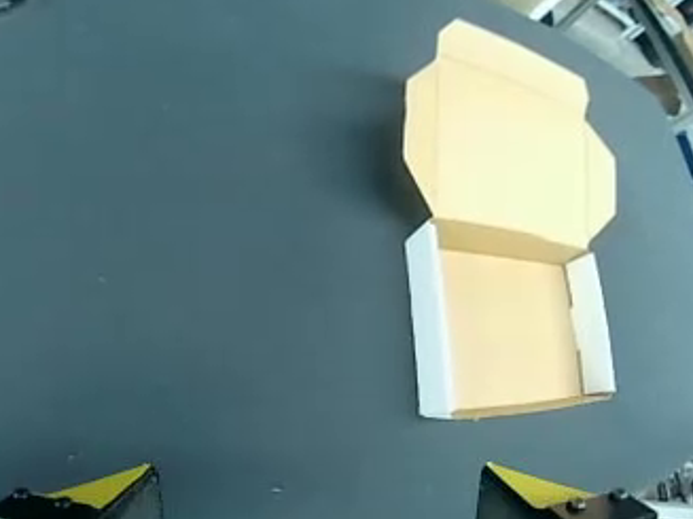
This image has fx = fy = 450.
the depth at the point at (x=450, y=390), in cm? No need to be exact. about 30 cm
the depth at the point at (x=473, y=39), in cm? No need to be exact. about 35 cm
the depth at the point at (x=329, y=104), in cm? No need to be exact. about 39 cm
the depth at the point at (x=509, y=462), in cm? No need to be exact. about 34 cm
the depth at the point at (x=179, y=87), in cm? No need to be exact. about 35 cm
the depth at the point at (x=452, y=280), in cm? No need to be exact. about 38 cm
